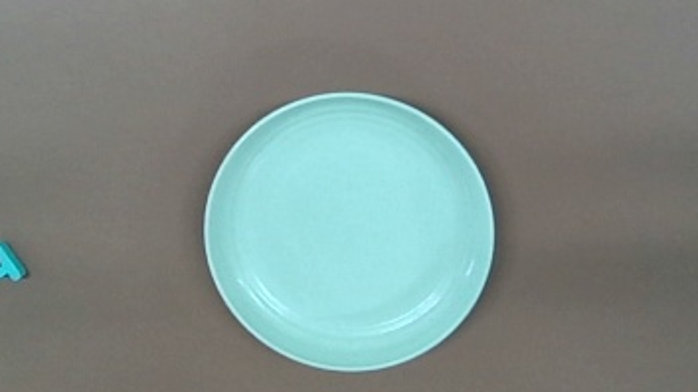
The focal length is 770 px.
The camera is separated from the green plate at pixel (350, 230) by 54 centimetres.
